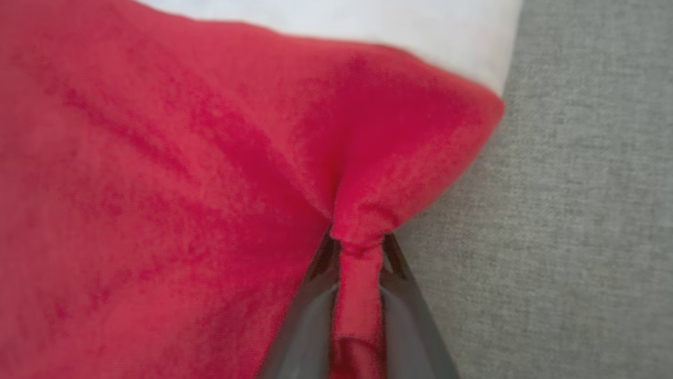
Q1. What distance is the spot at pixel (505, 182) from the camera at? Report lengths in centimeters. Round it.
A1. Around 9 centimeters.

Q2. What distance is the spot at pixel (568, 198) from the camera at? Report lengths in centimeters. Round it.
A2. Around 8 centimeters.

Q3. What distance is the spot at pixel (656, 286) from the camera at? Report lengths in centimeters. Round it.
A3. Around 7 centimeters.

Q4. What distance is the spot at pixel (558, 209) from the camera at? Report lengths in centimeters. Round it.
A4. Around 8 centimeters.

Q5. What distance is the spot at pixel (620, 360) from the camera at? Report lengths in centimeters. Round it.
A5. Around 8 centimeters.

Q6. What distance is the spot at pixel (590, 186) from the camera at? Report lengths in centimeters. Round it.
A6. Around 8 centimeters.

